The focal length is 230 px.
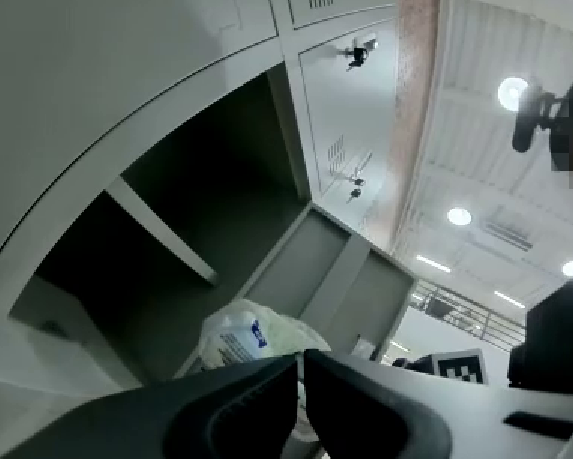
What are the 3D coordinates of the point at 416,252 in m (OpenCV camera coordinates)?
(3.610, 0.616, 5.705)

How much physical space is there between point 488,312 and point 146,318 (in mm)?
6444

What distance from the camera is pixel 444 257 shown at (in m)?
5.210

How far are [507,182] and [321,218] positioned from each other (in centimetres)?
502.0

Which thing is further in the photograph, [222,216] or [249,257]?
[222,216]

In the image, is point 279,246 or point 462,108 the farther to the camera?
point 462,108

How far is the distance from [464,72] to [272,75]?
446.8 cm

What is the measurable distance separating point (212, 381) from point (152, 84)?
200 mm

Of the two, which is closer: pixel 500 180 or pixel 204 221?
pixel 204 221

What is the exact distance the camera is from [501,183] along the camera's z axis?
10.795 ft

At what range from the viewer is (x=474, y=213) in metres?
4.018

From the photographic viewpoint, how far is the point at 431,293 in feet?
15.437

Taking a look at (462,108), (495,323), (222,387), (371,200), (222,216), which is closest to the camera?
(222,387)

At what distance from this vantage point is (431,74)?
287.6cm

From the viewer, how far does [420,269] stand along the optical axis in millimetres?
5383

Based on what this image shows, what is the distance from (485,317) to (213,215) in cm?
620.0

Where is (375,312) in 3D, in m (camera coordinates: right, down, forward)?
(0.158, 0.148, 0.367)

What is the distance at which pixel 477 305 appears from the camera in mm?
4211

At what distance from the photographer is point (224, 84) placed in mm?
198

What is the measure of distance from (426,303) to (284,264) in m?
5.637

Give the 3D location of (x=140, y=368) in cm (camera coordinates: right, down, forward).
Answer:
(-24.8, 22.6, 30.4)

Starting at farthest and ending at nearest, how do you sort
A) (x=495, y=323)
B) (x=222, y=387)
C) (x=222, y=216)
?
(x=495, y=323), (x=222, y=216), (x=222, y=387)

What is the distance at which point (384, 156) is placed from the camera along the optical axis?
0.739 m
